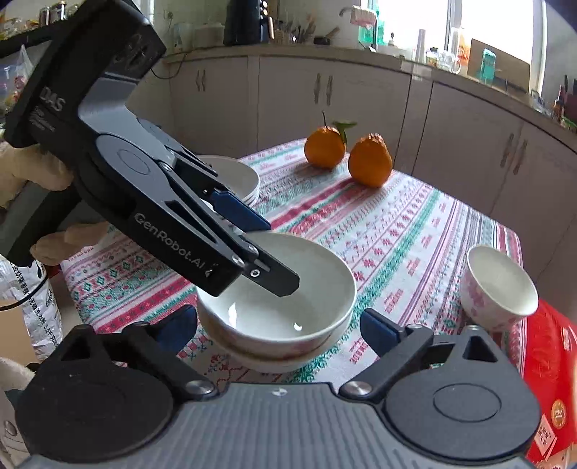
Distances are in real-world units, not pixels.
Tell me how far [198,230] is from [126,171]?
0.124 feet

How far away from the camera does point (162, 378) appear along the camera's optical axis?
61mm

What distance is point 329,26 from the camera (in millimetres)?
1172

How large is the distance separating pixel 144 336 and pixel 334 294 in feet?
0.384

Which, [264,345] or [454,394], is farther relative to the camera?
[264,345]

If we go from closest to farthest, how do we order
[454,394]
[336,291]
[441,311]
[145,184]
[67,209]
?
[454,394], [145,184], [67,209], [336,291], [441,311]

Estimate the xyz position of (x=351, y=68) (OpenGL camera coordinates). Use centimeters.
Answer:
(28.9, 73.0, -88.2)

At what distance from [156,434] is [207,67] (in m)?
1.713

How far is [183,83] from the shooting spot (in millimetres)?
1466

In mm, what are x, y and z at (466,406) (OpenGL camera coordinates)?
(43, -36, -43)

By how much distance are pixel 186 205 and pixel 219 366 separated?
14.4 centimetres

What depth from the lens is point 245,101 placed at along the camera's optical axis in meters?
1.282

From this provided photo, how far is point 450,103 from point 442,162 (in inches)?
9.53

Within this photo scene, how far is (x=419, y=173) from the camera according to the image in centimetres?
95.9

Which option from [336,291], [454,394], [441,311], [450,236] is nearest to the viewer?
[454,394]

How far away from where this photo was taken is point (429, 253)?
32.5 centimetres

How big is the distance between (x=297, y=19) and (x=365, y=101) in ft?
2.936

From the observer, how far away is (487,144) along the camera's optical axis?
0.714m

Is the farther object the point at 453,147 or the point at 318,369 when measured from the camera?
the point at 453,147

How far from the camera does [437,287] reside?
275 millimetres

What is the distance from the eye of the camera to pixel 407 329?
9.5 centimetres

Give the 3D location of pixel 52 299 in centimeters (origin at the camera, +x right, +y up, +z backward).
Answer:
(-79.9, -18.0, -67.4)

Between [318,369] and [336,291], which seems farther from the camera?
[318,369]
